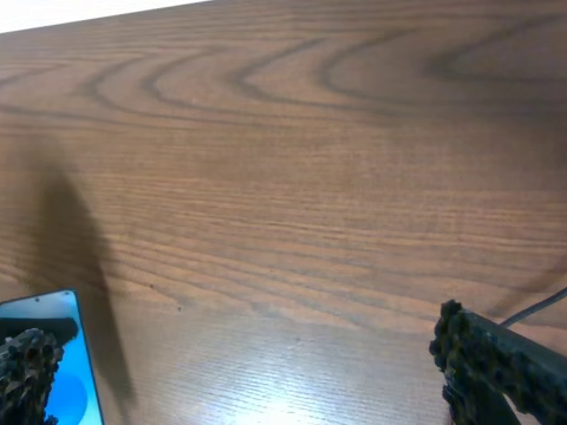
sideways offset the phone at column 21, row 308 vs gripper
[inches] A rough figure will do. left: 8 in
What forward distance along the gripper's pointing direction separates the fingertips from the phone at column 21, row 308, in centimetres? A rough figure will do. 22 cm
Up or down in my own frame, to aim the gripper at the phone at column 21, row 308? down
